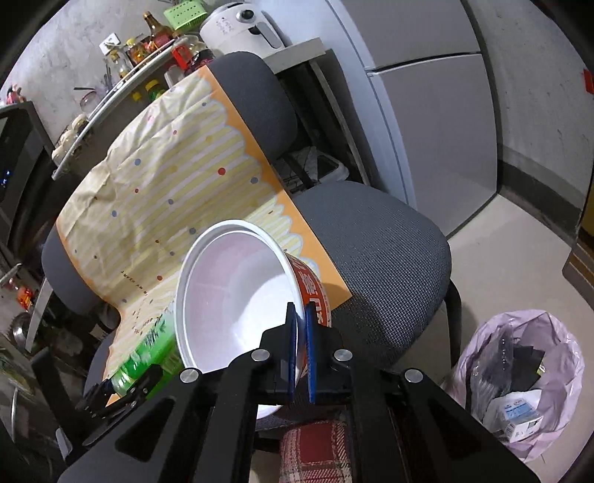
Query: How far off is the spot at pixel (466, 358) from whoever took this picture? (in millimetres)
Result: 249 millimetres
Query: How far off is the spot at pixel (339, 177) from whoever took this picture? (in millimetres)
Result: 654 millimetres
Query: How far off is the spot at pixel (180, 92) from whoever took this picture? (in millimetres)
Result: 341 millimetres
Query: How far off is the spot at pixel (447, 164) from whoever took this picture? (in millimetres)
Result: 529 millimetres
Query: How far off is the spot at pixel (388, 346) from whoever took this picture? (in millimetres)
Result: 176 millimetres
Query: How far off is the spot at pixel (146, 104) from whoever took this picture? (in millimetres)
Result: 601 millimetres
